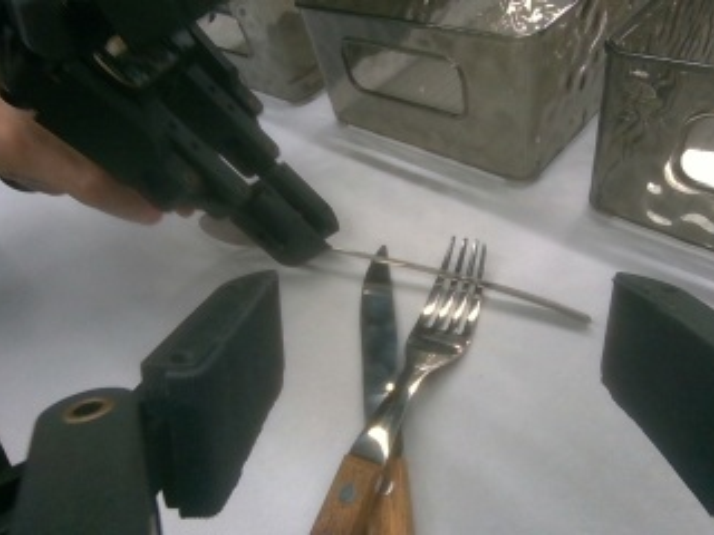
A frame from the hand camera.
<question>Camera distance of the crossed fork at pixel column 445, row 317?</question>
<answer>199 millimeters.</answer>
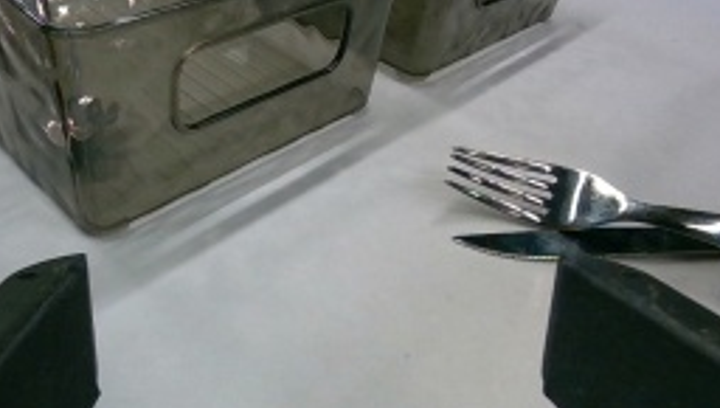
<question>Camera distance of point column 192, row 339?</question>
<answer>178 millimeters.</answer>
